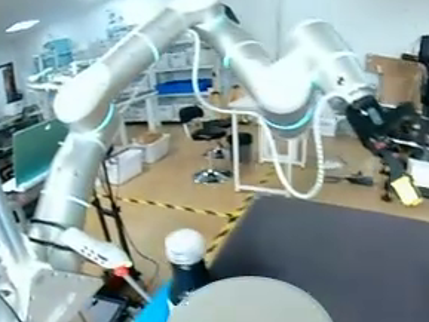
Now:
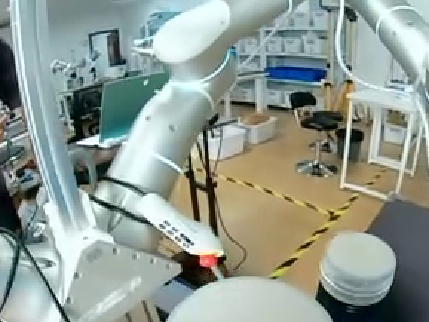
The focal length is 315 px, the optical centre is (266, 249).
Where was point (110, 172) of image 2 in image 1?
[37, 215]
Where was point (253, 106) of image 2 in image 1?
[146, 124]
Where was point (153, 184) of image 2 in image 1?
[70, 220]
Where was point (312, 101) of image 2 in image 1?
[200, 113]
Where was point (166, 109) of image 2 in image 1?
[71, 159]
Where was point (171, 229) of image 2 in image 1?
[89, 251]
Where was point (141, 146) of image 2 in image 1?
[56, 191]
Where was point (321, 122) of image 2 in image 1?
[209, 132]
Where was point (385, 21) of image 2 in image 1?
[231, 57]
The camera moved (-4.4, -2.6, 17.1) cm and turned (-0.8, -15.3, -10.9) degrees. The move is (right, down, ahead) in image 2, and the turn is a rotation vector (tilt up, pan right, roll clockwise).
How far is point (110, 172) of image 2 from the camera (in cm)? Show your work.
In image 1: (37, 215)
Lens distortion: too large to triangulate
Depth by eye ≈ 46.6 cm
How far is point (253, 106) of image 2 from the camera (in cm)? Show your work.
In image 1: (146, 124)
Lens distortion: too large to triangulate
Depth by eye ≈ 424.2 cm
